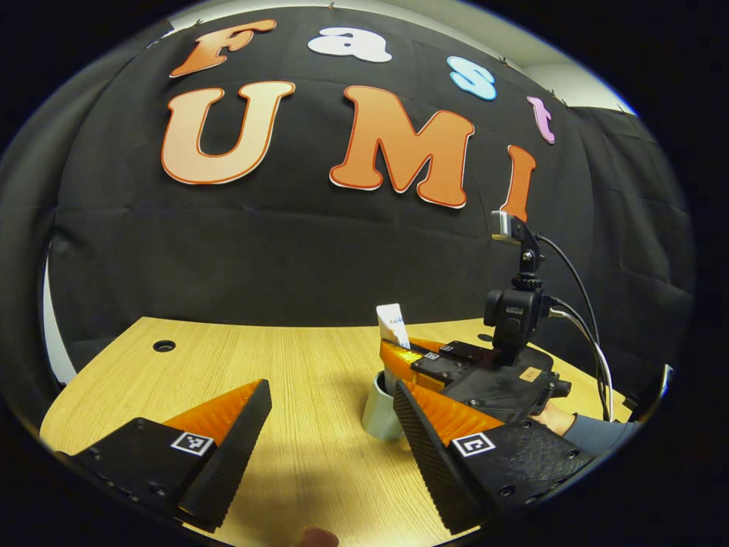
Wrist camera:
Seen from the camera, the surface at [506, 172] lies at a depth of 61.3 cm.
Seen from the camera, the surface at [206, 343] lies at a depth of 41.2 cm.
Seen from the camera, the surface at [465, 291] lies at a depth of 67.9 cm.
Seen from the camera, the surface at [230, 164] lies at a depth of 38.5 cm.
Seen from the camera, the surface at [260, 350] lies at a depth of 44.4 cm.
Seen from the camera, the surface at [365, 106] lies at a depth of 43.1 cm.
